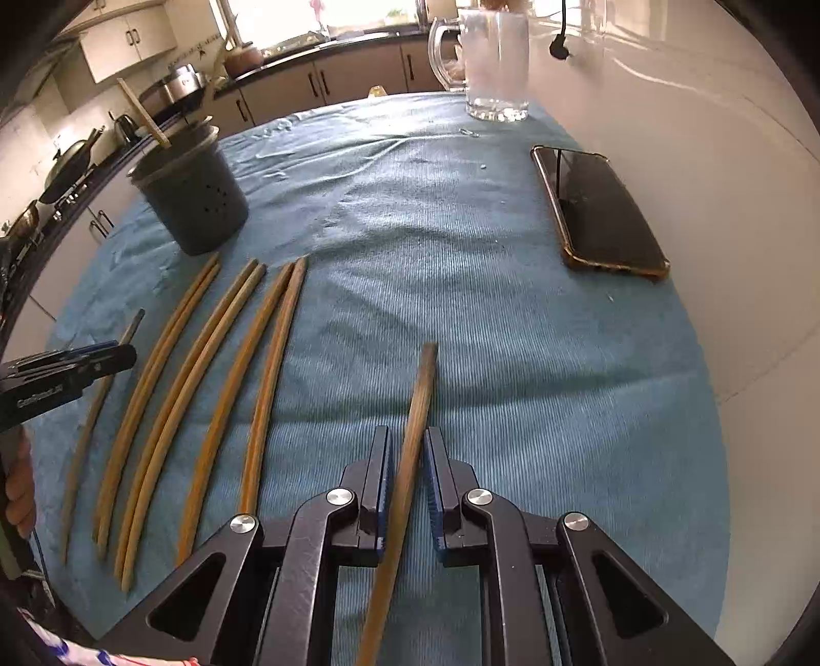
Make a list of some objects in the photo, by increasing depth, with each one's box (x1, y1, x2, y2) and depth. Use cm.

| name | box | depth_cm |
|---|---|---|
| gray plastic utensil holder | [129, 123, 249, 255] | 17.0 |
| black smartphone | [531, 145, 670, 280] | 17.0 |

